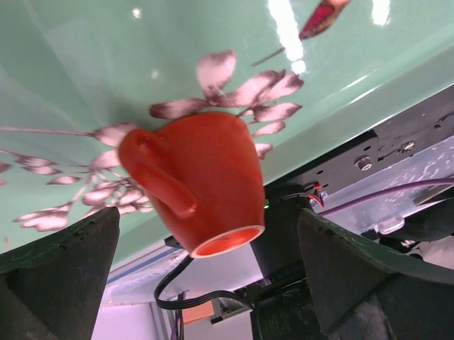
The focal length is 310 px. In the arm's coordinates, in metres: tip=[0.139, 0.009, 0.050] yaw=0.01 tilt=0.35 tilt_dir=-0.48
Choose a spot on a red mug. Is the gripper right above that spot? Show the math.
Red mug: at (191, 161)
Going straight down, the gripper lands at: (185, 150)
Offset right in the picture ≈ -0.003 m
Offset up in the picture ≈ 0.026 m (measured parallel to the ground, though from here the point appears below the landing spot)
Picture right, in the arm's axes = (cos(yaw), sin(yaw)) = (cos(0.01), sin(0.01)) = (1.000, 0.010)
Picture up, in the arm's axes = (-sin(yaw), cos(yaw)) = (-0.010, 1.000)
Move = offset right · picture right + offset up · picture up = -0.003 · (1.000, 0.010) + 0.026 · (-0.010, 1.000) = (-0.003, 0.026) m
New position = tip + move = (0.139, 0.009) + (-0.003, 0.026) = (0.136, 0.035) m
Distance to move = √((-0.003)² + 0.026²) = 0.026 m
Lined up (within 0.02 m)? 0.026 ≥ 0.02, so no
